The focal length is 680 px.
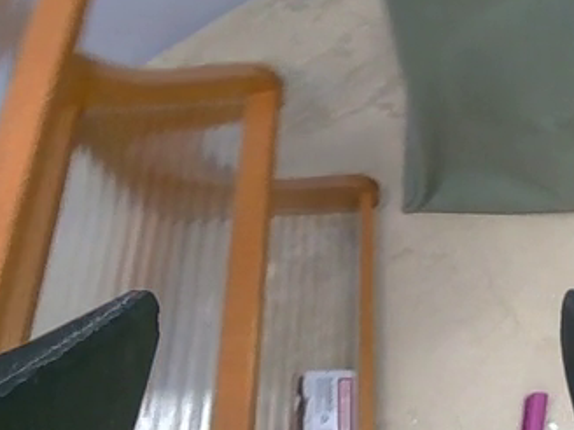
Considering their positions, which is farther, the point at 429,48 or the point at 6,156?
the point at 429,48

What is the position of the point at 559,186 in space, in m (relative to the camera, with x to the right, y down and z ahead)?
(0.195, -0.020, 0.466)

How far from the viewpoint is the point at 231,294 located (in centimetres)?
35.4

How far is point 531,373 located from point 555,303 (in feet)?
0.177

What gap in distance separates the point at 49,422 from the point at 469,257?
42.5 cm

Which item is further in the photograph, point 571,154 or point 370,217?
point 370,217

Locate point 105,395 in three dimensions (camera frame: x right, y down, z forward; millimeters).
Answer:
(-32, 32, 128)

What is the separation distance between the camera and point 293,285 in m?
0.520

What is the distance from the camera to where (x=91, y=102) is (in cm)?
43.2

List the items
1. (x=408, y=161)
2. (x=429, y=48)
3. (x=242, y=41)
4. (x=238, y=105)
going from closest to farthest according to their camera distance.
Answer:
(x=429, y=48)
(x=238, y=105)
(x=408, y=161)
(x=242, y=41)

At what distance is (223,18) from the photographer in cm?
67.7

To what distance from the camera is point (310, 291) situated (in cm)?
51.4

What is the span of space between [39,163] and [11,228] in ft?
0.090

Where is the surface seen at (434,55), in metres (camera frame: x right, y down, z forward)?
(0.083, -0.090, 0.372)

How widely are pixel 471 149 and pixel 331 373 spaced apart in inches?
7.06

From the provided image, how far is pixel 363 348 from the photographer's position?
1.513 ft

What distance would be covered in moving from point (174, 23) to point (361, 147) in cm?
23.2

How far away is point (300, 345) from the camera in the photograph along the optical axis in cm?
49.6

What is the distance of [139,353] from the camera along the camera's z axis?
0.472 ft

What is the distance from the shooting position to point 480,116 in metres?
0.420

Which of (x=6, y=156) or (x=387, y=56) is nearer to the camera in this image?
(x=6, y=156)

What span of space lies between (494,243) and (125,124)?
273 millimetres

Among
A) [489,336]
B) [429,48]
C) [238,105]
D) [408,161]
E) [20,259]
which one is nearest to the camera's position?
[20,259]
